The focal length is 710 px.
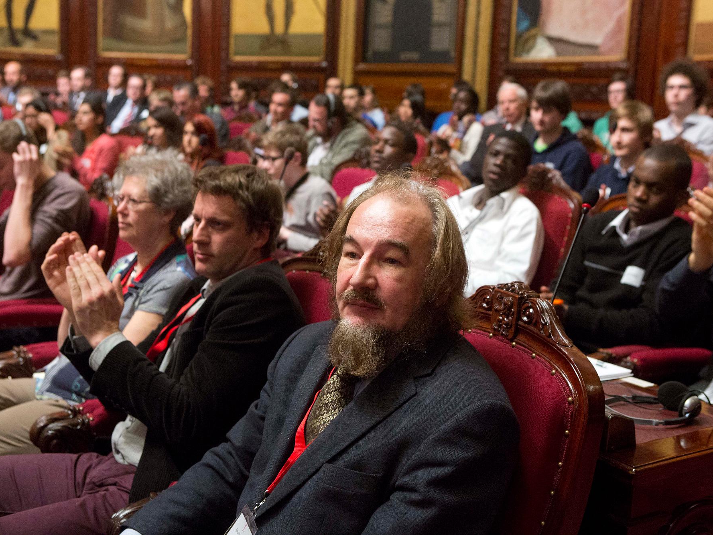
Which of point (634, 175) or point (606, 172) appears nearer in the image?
point (634, 175)

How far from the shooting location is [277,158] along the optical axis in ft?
12.0

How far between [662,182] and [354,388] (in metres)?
1.71

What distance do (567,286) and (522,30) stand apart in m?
6.11

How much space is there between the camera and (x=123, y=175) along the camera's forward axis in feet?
7.97

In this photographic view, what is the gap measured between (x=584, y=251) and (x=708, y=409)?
51.1 inches

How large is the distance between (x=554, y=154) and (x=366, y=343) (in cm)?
348

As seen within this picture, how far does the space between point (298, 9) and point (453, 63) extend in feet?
8.76

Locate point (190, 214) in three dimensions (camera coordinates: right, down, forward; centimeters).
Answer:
(-57, -19, 247)

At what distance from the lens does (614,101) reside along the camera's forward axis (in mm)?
6157

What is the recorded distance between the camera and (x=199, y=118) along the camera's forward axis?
187 inches

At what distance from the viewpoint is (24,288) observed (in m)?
3.03

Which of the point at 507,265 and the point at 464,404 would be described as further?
the point at 507,265

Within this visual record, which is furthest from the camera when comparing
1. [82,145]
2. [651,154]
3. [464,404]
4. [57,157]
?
[82,145]

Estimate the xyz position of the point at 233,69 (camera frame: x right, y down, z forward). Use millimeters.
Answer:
(-1840, -2974, 10642)

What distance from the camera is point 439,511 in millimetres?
1057

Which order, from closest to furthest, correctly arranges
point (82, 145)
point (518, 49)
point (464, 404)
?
point (464, 404)
point (82, 145)
point (518, 49)

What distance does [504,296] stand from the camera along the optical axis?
1379 millimetres

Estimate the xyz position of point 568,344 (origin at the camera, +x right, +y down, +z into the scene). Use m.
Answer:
(0.38, 0.14, 1.25)

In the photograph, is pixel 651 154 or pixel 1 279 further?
pixel 1 279

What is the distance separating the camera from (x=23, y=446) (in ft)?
6.90

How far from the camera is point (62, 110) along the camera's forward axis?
9599 millimetres

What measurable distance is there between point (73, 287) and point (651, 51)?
6939mm
